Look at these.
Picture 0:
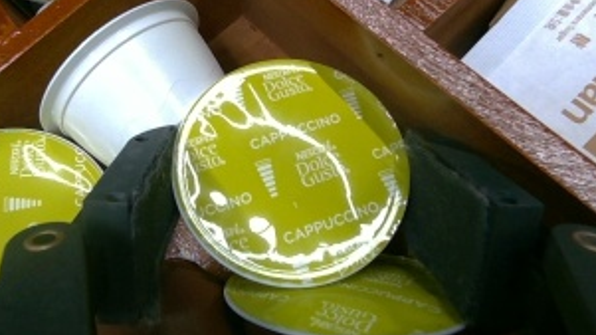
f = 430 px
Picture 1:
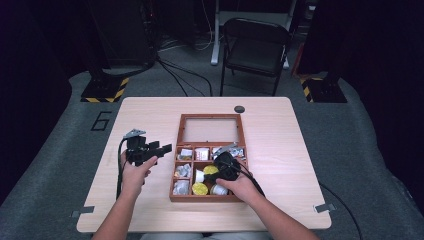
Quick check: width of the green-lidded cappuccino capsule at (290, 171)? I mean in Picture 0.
46 mm

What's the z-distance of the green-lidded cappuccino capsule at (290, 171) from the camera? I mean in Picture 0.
82 mm

